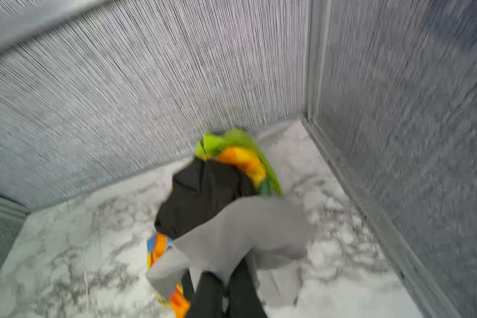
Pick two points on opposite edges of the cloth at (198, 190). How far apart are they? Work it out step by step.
Real span ≈ 21.5 cm
Opposite edges: (156, 215), (237, 168)
Span in the image = √((237 − 156)² + (215 − 168)²) = 94 px
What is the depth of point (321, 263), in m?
0.385
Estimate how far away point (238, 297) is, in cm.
6.1
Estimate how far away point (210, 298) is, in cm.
6.0
